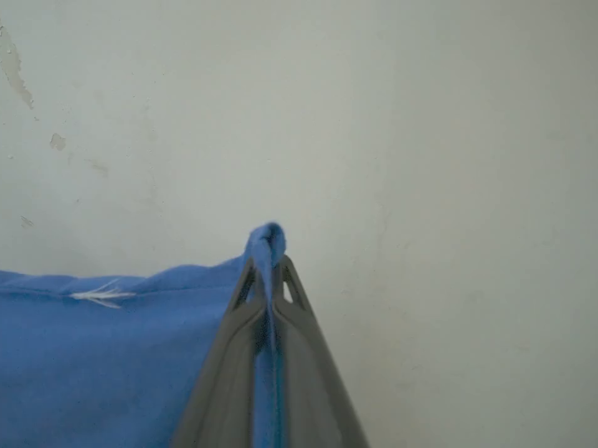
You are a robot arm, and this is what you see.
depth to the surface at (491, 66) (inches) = 11.5
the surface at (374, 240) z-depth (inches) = 13.5
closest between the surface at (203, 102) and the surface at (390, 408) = surface at (203, 102)
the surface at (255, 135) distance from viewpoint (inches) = 12.4
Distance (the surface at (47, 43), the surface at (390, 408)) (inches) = 23.2
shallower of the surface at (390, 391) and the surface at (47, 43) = surface at (47, 43)
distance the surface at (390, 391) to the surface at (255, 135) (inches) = 13.8
